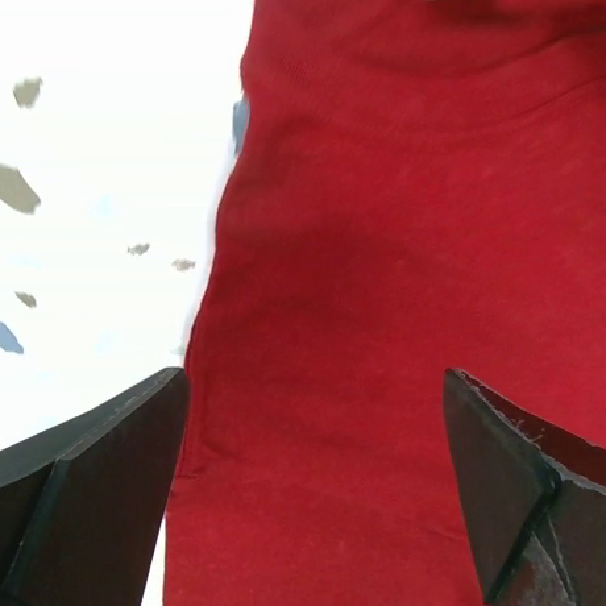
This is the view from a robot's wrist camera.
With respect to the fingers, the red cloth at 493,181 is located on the right.
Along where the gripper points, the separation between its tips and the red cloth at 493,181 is 0.083 meters.
